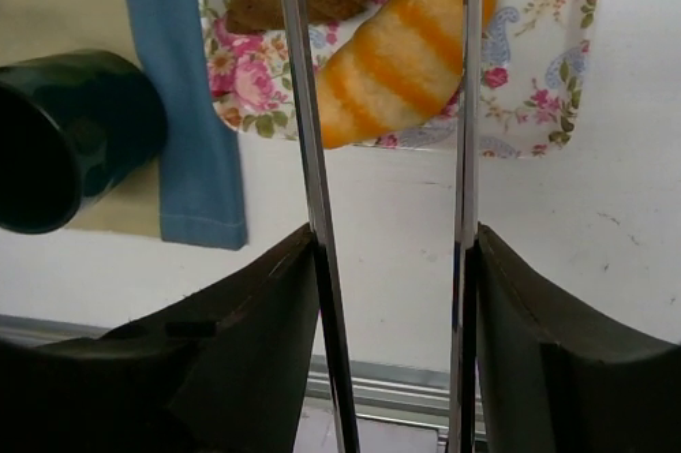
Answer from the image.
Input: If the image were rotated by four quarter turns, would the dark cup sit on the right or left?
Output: left
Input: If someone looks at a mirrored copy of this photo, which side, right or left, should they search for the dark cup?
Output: right
